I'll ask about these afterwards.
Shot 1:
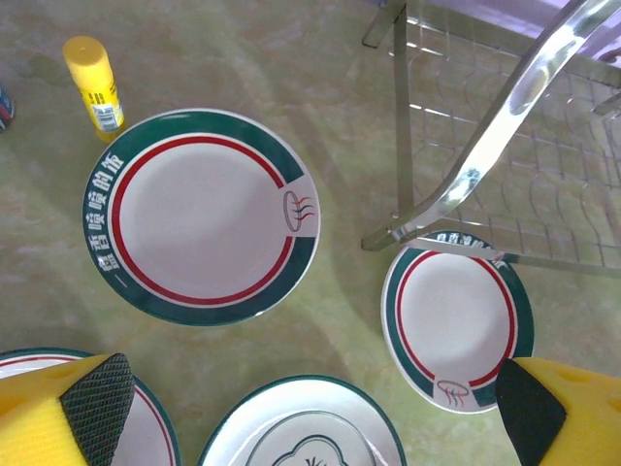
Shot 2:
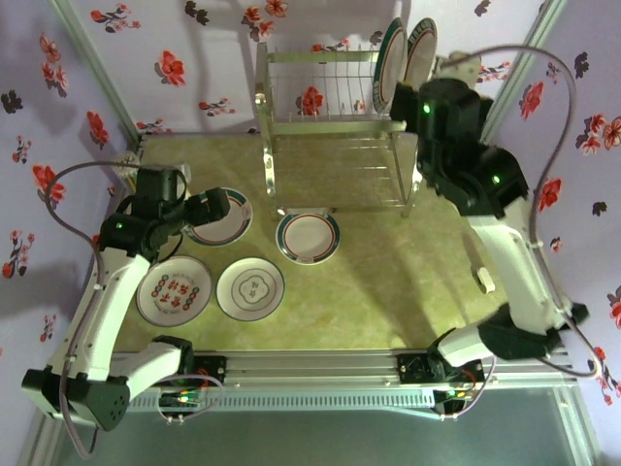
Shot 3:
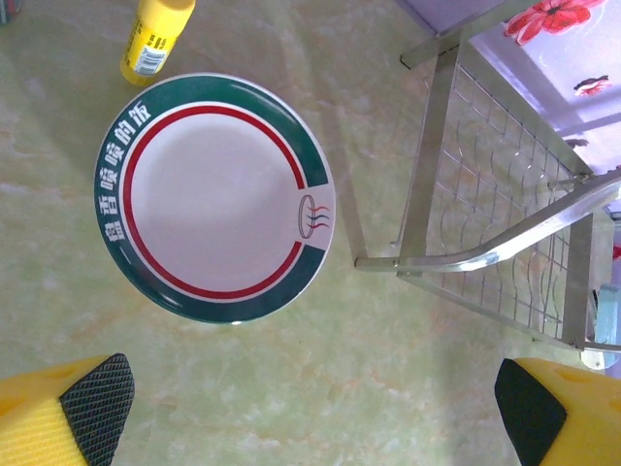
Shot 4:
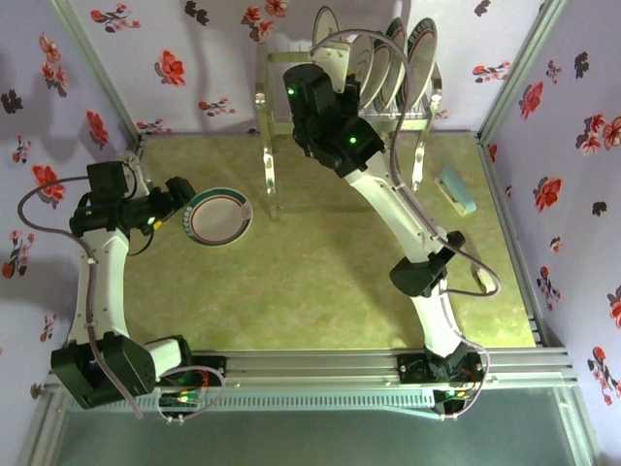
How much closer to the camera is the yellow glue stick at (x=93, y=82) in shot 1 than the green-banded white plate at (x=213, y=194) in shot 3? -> 4.8 centimeters
